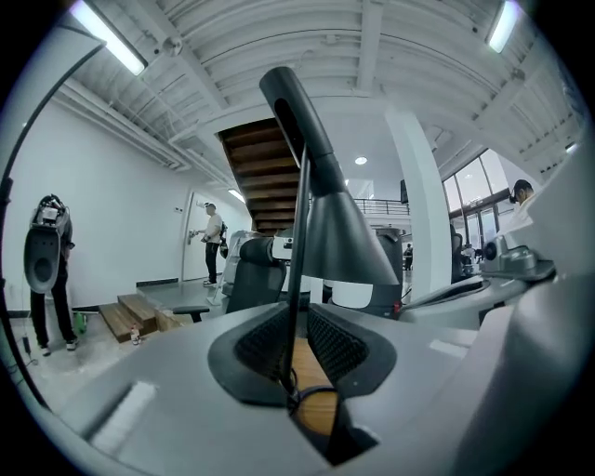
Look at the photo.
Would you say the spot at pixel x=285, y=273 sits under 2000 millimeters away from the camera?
yes
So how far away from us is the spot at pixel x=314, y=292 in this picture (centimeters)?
114.0 centimeters
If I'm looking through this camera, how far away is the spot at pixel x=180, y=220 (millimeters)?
2634 millimeters
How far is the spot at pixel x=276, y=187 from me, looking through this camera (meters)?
2.652 meters
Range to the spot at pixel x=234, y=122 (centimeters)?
150.1 centimeters
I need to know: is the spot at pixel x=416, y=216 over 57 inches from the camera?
no
